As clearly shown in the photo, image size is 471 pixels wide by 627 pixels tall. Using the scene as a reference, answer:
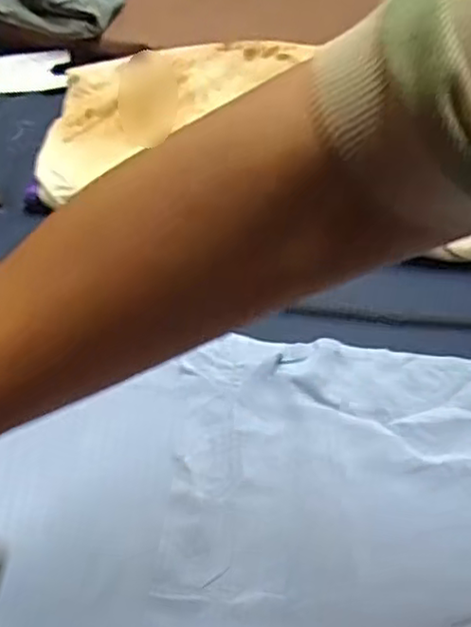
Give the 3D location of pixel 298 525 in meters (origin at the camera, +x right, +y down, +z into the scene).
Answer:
(0.039, 0.132, 0.389)

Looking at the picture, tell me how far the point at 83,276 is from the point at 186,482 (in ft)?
0.726

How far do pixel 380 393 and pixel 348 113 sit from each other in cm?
29.7

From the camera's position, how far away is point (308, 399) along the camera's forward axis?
458mm

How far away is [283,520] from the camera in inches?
15.34

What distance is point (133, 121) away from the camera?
0.648 metres

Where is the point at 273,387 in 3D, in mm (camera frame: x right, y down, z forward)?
(25, 55, 459)

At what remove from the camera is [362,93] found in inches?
8.19

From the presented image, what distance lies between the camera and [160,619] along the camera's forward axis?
1.097ft

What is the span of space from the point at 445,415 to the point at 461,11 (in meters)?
0.322

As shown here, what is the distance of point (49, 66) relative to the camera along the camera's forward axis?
0.738 metres

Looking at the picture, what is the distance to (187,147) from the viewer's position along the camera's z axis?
22.5 centimetres

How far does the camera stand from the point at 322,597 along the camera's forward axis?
14.01 inches

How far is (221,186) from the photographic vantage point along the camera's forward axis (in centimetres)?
21.8

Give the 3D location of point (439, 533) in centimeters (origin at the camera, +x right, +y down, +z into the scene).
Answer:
(12.6, 14.0, 40.1)
